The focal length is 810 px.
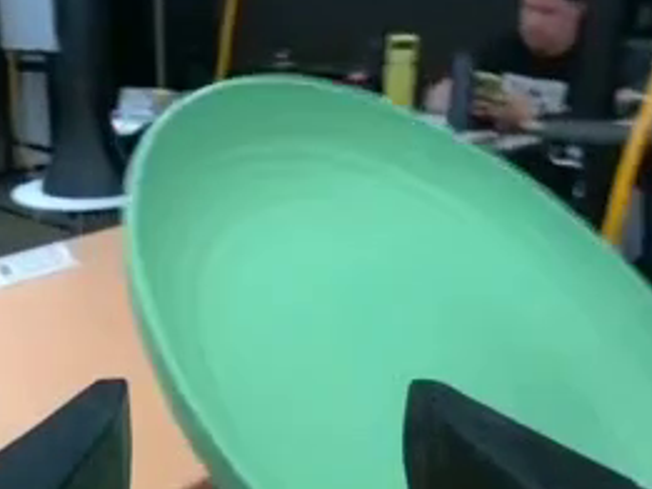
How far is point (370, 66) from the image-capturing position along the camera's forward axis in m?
2.501

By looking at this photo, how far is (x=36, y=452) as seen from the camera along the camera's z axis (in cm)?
7.7

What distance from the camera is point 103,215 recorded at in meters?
2.046

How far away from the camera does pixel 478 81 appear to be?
2221 mm

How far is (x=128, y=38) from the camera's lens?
3829mm

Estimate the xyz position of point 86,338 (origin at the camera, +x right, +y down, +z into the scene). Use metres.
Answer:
(-0.310, 0.121, 1.007)

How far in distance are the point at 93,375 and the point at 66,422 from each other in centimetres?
86.0

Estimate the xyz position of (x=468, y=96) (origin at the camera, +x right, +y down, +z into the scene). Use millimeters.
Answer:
(347, -374, 2169)

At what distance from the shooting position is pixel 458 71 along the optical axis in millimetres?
2152

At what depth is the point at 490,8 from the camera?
2.525m

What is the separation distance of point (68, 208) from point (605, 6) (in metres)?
1.411

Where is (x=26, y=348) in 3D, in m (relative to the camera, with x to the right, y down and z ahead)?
(-0.379, 0.131, 0.971)

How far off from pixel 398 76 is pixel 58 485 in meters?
2.306

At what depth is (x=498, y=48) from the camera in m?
2.484

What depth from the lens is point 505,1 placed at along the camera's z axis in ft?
8.231
